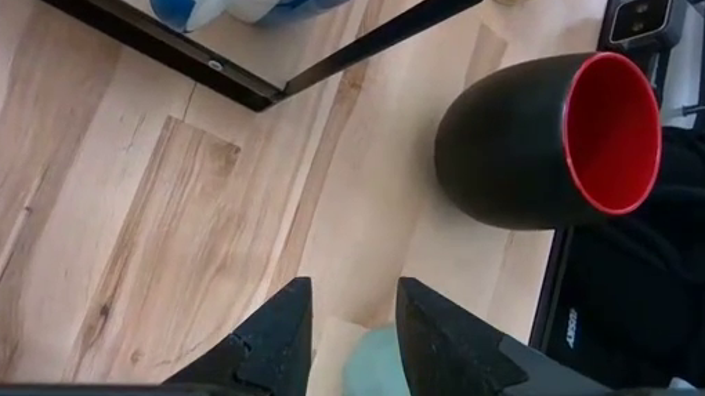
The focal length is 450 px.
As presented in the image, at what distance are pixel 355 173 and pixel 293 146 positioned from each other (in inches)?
1.78

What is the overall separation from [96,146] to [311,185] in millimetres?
118

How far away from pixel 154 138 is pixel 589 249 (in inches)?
26.64

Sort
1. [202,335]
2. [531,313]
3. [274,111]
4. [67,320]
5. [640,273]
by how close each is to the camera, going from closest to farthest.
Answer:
[67,320] < [202,335] < [274,111] < [531,313] < [640,273]

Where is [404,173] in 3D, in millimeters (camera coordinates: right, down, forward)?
(34, -16, 307)

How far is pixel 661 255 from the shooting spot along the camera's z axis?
0.64 meters

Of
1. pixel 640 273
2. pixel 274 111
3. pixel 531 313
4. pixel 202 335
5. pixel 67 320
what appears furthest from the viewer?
pixel 640 273

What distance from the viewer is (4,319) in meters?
0.19

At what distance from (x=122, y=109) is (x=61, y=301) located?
98mm

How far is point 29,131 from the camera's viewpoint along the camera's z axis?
0.650 feet

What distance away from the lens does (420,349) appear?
3.41 inches

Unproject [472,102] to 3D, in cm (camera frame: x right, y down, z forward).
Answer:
(7.1, -5.7, 27.8)

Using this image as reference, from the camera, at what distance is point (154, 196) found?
0.23 m

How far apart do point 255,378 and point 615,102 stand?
0.29m

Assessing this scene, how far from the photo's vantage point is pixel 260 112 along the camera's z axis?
25.7cm

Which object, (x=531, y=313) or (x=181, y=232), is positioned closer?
(x=181, y=232)

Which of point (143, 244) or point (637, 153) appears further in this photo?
point (637, 153)

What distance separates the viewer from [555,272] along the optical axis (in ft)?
1.26

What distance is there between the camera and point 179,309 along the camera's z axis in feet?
0.75

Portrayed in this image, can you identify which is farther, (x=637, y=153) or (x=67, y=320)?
(x=637, y=153)

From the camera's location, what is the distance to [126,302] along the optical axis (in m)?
0.21

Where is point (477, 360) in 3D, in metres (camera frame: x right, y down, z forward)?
(0.018, 0.024, 0.066)

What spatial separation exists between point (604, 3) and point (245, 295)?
41.8 cm
